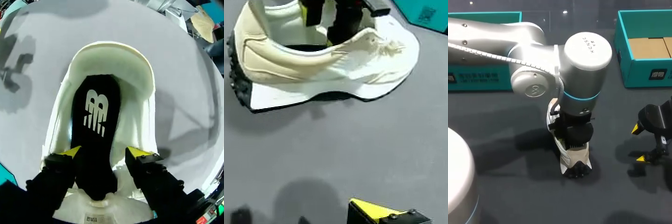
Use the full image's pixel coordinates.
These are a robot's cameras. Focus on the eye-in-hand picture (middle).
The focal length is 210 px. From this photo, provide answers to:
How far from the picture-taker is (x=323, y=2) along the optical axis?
218mm

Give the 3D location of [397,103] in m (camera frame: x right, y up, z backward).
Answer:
(0.094, 0.014, -0.308)

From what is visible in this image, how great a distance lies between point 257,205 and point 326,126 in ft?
0.405

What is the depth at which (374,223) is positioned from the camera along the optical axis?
8.0cm

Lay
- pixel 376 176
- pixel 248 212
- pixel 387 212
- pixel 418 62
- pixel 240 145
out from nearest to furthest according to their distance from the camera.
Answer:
pixel 387 212
pixel 248 212
pixel 240 145
pixel 376 176
pixel 418 62

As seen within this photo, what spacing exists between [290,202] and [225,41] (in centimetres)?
25.8

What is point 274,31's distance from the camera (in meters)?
0.235

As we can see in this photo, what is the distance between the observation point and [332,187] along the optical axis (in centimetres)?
22.1

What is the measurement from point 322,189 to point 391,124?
0.435 feet

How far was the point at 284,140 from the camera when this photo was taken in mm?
232

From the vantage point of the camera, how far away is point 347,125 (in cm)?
26.5

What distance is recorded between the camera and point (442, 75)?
38.7 centimetres

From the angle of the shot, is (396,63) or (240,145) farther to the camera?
(396,63)

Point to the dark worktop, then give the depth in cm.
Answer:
[435,140], 29.8 cm

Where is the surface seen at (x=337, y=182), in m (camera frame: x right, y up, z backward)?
(0.004, -0.078, -0.225)

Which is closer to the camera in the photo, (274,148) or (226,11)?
(274,148)

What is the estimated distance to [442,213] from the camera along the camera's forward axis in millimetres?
244

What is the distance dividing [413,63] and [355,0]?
173 mm
